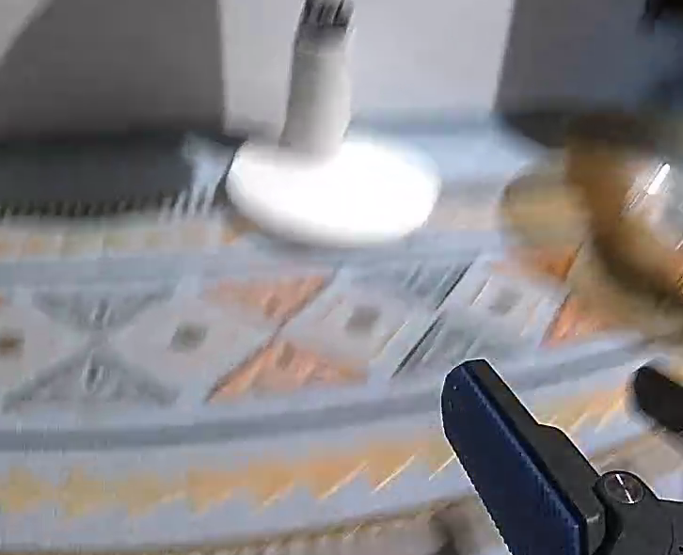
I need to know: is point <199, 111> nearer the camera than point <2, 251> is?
no
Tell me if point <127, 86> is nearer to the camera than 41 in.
yes
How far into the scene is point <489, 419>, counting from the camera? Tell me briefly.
Approximately 4 in.
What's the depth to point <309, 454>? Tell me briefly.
I'd estimate 10 in.
